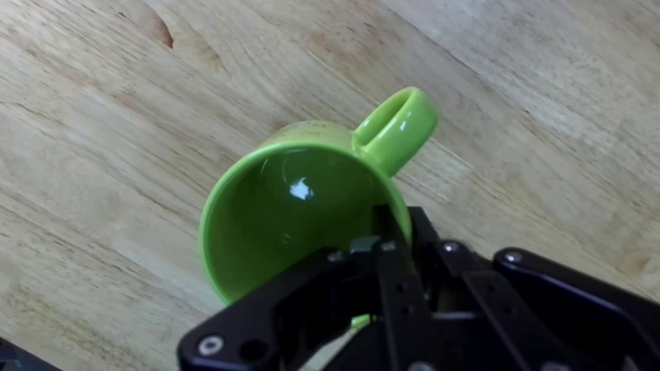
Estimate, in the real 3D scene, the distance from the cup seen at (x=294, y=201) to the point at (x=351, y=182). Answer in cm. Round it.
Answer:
~4 centimetres.
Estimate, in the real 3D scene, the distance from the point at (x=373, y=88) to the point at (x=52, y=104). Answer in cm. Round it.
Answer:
~22 centimetres.
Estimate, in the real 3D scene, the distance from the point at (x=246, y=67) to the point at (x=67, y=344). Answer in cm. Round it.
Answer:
~27 centimetres.
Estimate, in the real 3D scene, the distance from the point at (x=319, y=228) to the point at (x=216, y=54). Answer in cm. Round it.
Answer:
~14 centimetres.
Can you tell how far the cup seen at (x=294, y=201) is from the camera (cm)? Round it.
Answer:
~24 centimetres.
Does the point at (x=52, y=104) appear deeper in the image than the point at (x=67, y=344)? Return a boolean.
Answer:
False
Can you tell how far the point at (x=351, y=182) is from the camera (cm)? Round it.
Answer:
~23 centimetres.
